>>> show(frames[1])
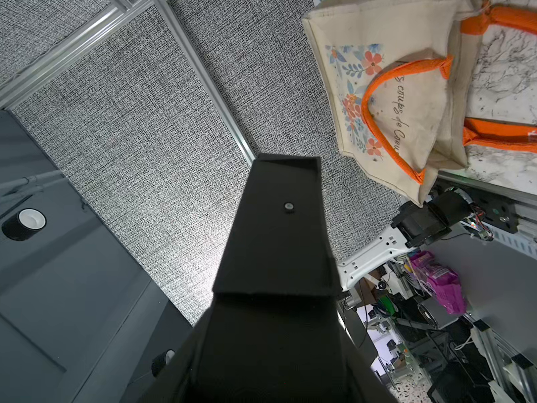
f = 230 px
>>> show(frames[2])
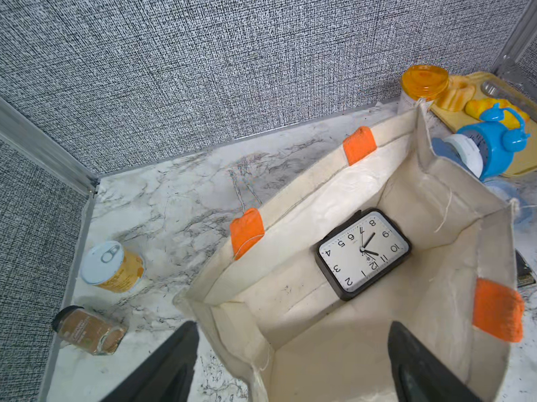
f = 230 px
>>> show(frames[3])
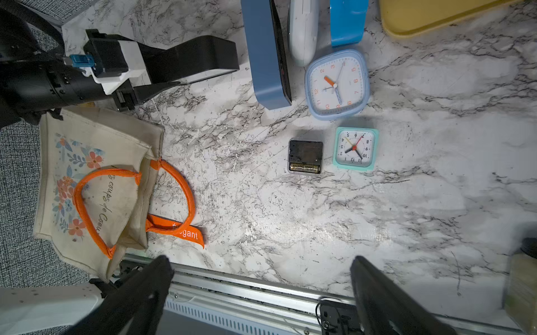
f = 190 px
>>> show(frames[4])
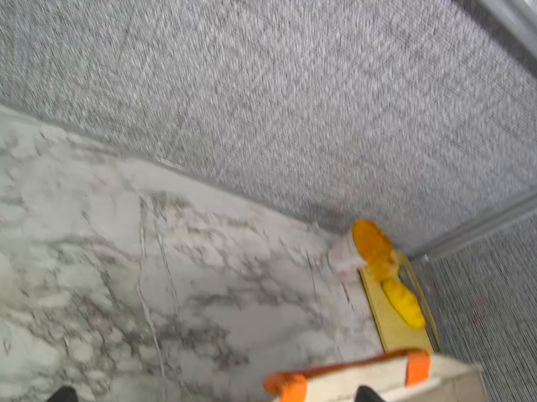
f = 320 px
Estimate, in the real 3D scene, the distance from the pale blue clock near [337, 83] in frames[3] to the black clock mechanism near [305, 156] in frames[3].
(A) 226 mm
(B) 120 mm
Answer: (B)
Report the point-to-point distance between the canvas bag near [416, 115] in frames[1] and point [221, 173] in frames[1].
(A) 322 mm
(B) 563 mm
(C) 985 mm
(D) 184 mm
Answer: (B)
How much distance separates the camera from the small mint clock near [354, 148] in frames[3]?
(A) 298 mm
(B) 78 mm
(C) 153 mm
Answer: (A)
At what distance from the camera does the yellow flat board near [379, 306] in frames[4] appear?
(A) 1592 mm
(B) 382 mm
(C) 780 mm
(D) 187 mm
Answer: (C)
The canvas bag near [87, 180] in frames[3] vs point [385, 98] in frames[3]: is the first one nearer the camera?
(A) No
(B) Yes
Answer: (A)
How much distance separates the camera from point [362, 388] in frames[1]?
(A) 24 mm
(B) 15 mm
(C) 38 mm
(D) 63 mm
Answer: (D)
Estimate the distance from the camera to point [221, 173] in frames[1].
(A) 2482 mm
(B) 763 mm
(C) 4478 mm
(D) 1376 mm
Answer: (B)
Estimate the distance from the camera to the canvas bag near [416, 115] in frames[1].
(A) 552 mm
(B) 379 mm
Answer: (B)
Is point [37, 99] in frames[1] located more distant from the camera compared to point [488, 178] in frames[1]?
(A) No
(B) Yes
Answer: (B)
